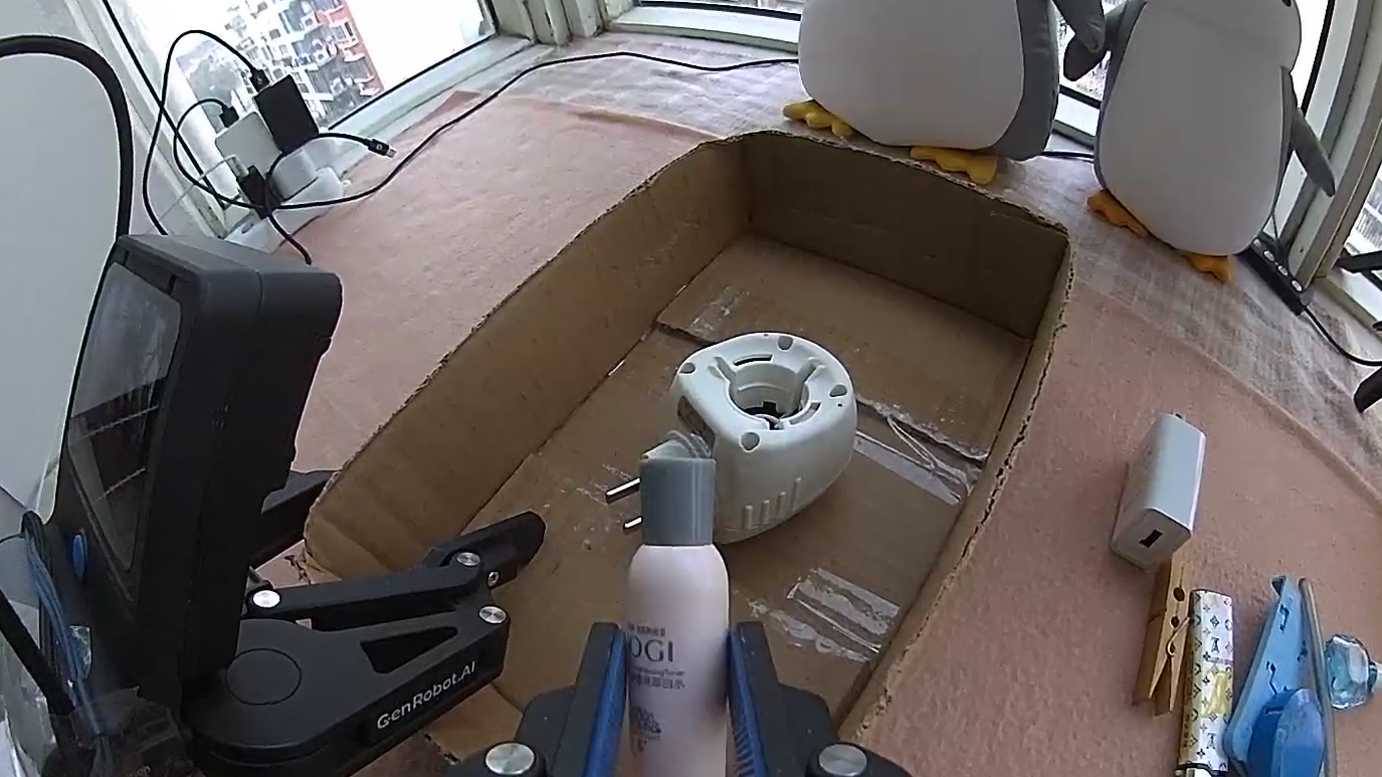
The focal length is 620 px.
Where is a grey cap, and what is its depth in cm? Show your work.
Position in the image: (677, 505)
Edge pixels: (639, 492), (715, 494)
Size in pixels = √((715 − 639)² + (494 − 492)²) = 76 px
Real size ≈ 1.5 cm
Distance = focal length × real size ÷ size in pixels = 620 × 1.5 ÷ 76 = 12.2 cm
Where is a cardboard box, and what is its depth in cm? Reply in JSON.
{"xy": [1015, 427], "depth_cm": 16.2}
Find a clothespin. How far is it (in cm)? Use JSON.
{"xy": [1165, 639], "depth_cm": 15.9}
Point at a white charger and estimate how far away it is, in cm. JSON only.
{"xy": [1159, 488], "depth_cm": 16.6}
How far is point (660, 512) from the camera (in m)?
0.12
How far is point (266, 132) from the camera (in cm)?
37.9
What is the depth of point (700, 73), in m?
0.45
